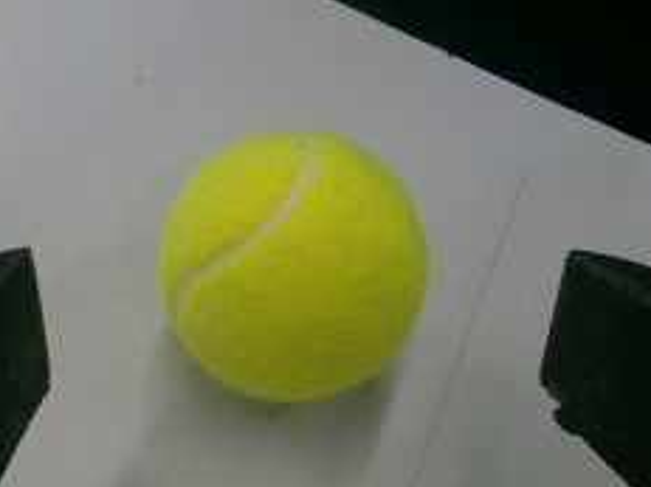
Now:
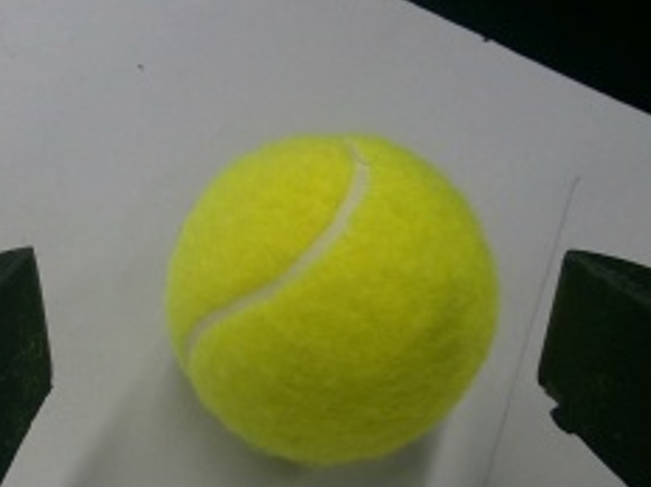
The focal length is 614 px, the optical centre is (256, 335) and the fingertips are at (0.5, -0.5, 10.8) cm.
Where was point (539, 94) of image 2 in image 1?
[497, 103]
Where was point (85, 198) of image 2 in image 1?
[90, 192]
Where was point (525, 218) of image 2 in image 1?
[478, 209]
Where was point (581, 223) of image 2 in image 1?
[529, 215]
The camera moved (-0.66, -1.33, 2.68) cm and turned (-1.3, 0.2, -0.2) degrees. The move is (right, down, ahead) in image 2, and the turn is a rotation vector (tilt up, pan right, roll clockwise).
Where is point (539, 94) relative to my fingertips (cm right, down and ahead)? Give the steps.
Same point in image 1: (497, 103)
Lens distortion: small
Corrected for the turn = (497, 103) rotated by (1.3, -0.2, 0.2) degrees = (497, 88)
Parallax in x = 497 - 539 = -42 px
Pixels from centre = 497 - 256 = 241 px
Depth = (focal length * move right - pixels from centre * move ahead) / parallax = (614 * (-0.66) - 241 * 2.68) / (-42) = (-405.24 - 645.88) / (-42) = -1051.12 / (-42) = 25.0 cm
Right of the camera: about 11.7 cm
Down from the camera: about -9.9 cm
From the fingertips = (right, down, depth) - fingertips = (11.7, -9.9, 25.0) - (0.5, -0.5, 10.8) = (11.2, -9.4, 14.2) cm
Would closing now pinch that exact spot? no
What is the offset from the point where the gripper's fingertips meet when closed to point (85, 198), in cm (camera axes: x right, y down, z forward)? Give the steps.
Same point in image 1: (90, 192)
Lens distortion: small, but the point shifts too little to triangulate reliably
Depth: about 17.4 cm
Right of the camera = (x - centre x) * depth / focal length = (85 - 256) * 17.4 / 614 = -4.8 cm
Down from the camera = (y - centre y) * depth / focal length = (198 - 335) * 17.4 / 614 = -3.9 cm
From the fingertips = (right, down, depth) - fingertips = (-4.8, -3.9, 17.4) - (0.5, -0.5, 10.8) = (-5.3, -3.4, 6.6) cm
Would closing now pinch that exact spot? no
